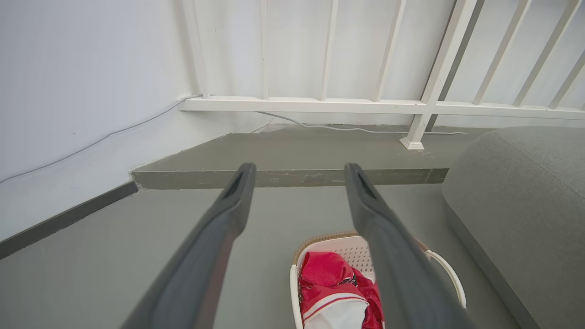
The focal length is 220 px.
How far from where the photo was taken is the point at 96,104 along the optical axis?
0.545 m

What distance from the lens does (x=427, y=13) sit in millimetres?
836

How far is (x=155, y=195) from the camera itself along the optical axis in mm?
715

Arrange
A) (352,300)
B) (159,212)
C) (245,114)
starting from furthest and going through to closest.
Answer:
1. (245,114)
2. (159,212)
3. (352,300)

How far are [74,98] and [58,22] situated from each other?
0.535ft

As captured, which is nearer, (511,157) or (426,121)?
(511,157)

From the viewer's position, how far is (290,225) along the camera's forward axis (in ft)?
2.130

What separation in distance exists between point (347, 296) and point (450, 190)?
41.4cm

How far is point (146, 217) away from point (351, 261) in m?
0.578

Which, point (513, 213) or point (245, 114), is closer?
point (513, 213)

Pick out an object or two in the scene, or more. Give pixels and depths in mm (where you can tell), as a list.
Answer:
- white railing [320,105]: 752 mm
- cable [347,129]

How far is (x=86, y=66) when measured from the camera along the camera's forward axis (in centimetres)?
49.8

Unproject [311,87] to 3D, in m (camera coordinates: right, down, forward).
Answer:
(0.089, -0.309, 0.980)

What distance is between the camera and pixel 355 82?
3.216 feet

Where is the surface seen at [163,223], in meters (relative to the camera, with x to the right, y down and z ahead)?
(-0.366, 0.190, 0.631)

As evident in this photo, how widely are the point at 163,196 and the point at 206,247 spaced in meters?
0.759

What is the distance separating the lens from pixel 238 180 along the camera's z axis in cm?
9.7

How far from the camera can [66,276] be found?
49.3 centimetres
